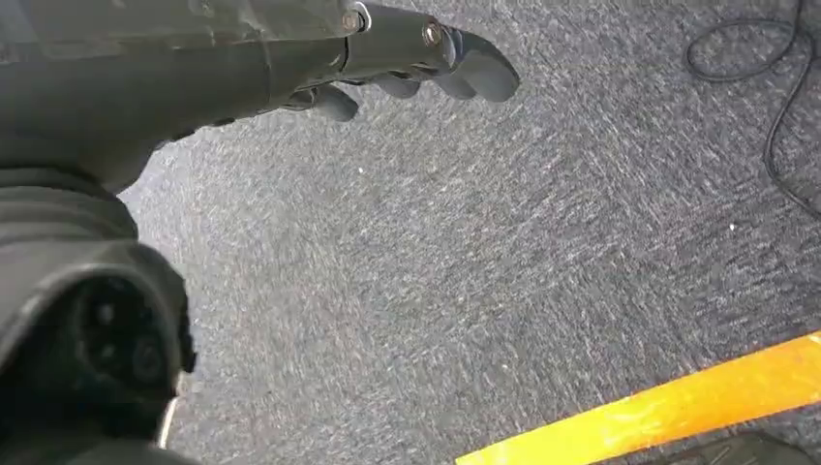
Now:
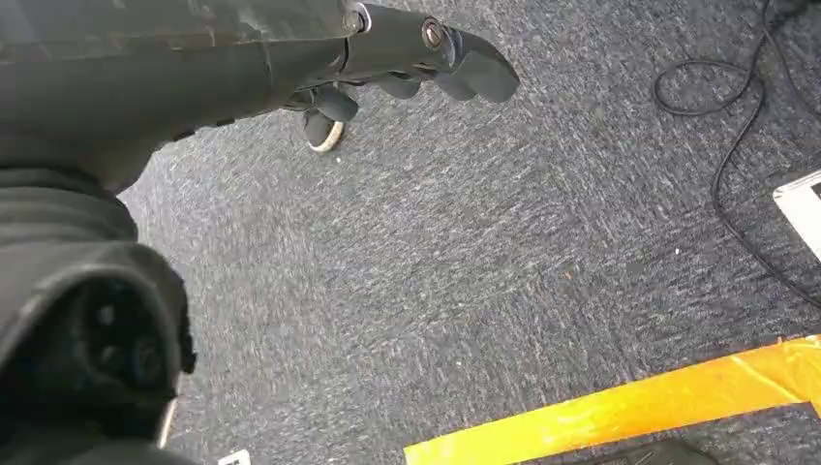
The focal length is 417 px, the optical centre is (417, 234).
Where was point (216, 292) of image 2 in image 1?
[251, 314]
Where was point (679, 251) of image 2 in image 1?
[734, 226]
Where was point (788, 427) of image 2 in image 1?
out of view
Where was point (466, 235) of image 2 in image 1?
[499, 233]
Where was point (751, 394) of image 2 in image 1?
out of view
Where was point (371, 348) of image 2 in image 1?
[412, 357]
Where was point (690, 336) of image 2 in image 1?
[759, 317]
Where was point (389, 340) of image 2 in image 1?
[430, 348]
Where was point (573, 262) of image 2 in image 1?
[617, 249]
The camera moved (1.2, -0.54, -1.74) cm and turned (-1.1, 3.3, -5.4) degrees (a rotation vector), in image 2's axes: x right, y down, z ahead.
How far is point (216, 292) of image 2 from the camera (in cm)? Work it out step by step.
Match in image 1: (251, 314)
Lens distortion: small
With the camera's turn undone = (251, 314) rotated by (1.1, -3.3, 5.4) degrees = (216, 290)
Shift in y = 290 − 292 = -2 px, too small to triangulate
Estimated depth ≈ 99.9 cm
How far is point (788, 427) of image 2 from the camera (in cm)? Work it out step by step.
Match in image 1: out of view, so can't triangulate
Estimated depth ≈ 42.2 cm
